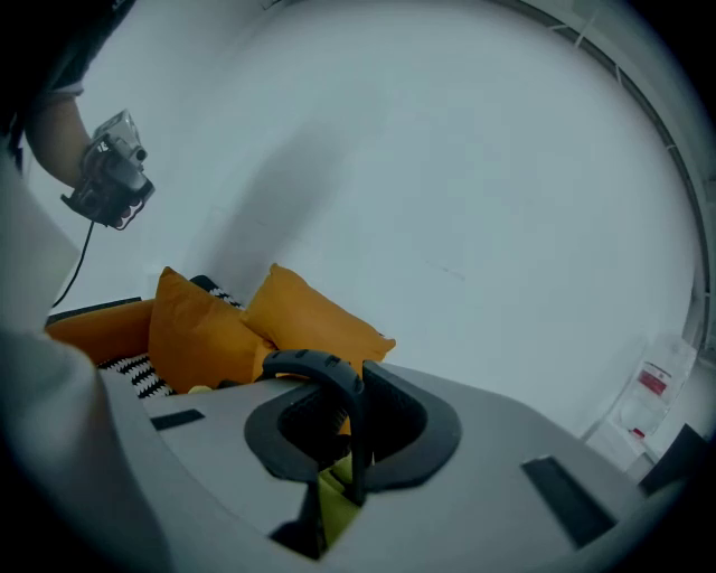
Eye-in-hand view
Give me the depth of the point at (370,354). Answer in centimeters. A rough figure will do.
roughly 38 cm
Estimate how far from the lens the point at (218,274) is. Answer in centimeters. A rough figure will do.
roughly 52 cm
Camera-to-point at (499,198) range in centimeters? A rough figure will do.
roughly 32 cm
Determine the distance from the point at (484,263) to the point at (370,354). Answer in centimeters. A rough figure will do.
roughly 35 cm
